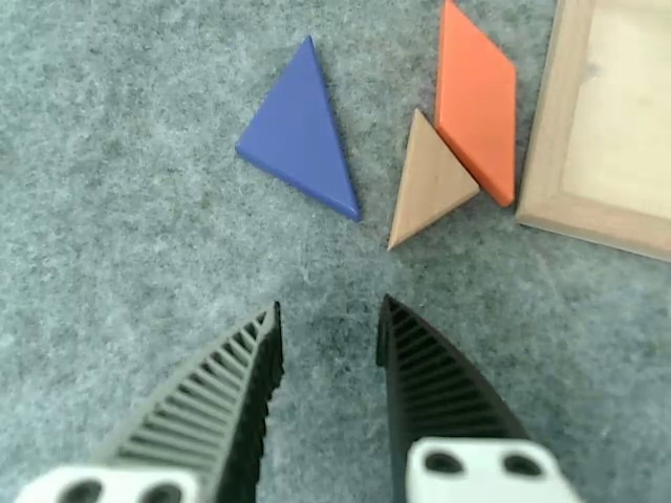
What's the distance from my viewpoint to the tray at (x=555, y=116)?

Looks like 0.157m.

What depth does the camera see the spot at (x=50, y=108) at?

I'd say 0.165m.

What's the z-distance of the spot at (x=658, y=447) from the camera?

Estimated at 0.145m.

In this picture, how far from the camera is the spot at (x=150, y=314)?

0.153m from the camera.

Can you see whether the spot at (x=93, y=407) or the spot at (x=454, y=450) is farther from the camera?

The spot at (x=93, y=407) is farther.

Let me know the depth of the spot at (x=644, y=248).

The camera is 0.151m from the spot at (x=644, y=248).

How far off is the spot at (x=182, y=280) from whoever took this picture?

About 0.154m.

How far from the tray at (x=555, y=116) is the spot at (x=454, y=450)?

Close to 0.124m.

